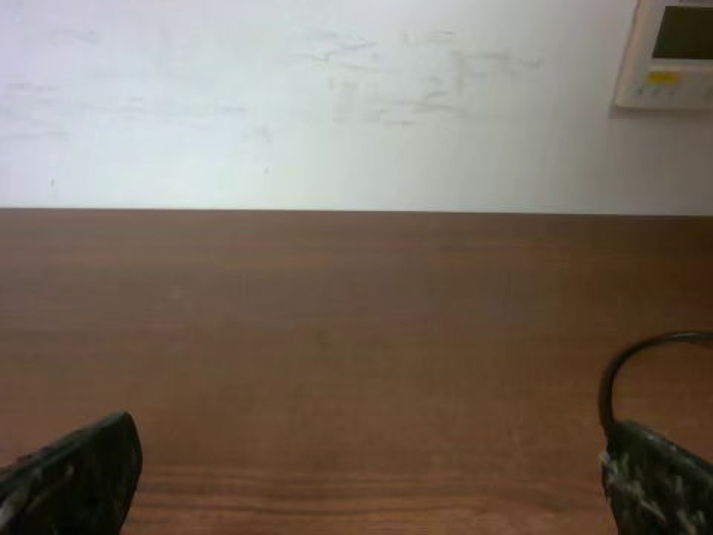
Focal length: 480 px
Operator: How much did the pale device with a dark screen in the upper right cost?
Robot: The photo doesn't show what the device cost, so I can't tell.
Operator: What distance separates pixel (242,104) from the camera? Use m. Round it.
Robot: 0.56 meters.
Operator: Please tell me the depth of the point at (707,52) as seen from the camera. Use m. Round it.
Robot: 0.52 meters.
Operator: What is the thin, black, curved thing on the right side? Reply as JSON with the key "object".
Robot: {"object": "cord"}
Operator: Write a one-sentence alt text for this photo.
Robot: A mostly bare brown wood-look surface meets a scuffed white wall, with dark gripper fingers at the lower corners.
